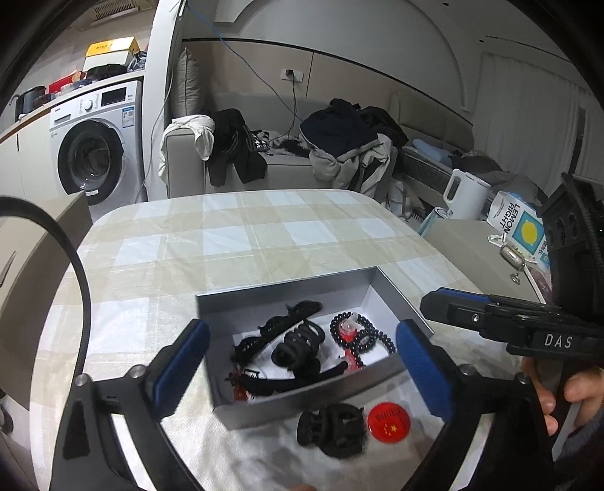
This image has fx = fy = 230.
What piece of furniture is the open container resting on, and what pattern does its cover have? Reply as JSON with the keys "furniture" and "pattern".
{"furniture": "table", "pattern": "checked"}

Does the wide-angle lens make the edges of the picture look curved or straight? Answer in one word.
Curved

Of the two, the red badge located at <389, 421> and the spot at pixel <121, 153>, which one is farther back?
spot at pixel <121, 153>

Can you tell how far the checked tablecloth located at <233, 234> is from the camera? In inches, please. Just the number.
14.5

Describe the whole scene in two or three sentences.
A gripper with blue-padded jaws reaches towards an open grey box holding black hair accessories and dark beads, with a black claw clip and a round red badge lying in front of it. Behind the table is a lived-in room with a front-loading washing machine, a sofa heaped with clothes and a white kettle. Part of a person's hand shows at the right edge.

